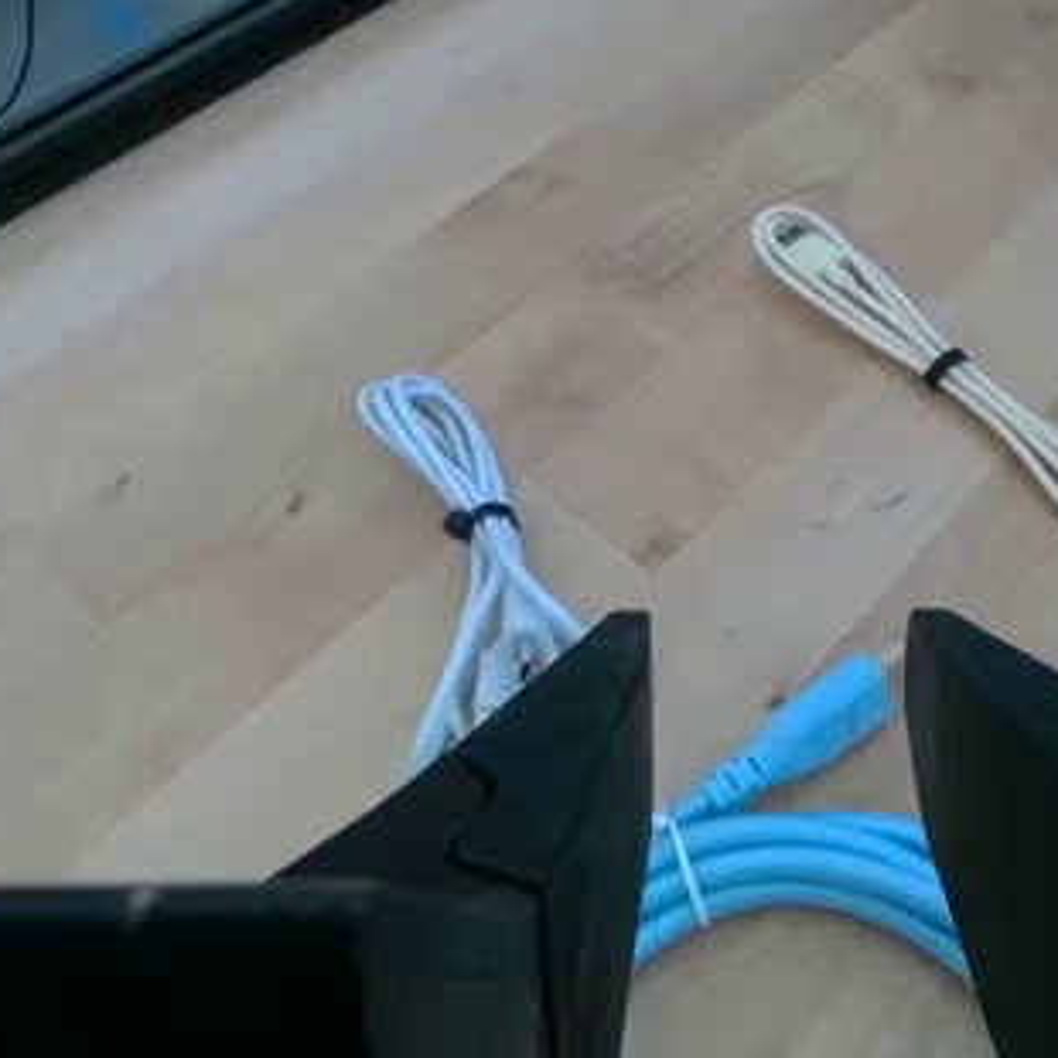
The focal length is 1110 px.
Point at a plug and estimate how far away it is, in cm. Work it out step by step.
Position in the image: (841, 704)
Edge pixels: (694, 818), (885, 675)
Size in the image = sqrt((885 - 694)^2 + (818 - 675)^2) = 239 px
True size: about 5.2 cm
Depth = focal length * true size / size in the image = 1110 * 5.2 / 239 = 24.2 cm
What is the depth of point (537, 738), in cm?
7.7
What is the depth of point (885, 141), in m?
0.372
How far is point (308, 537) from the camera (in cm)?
29.1
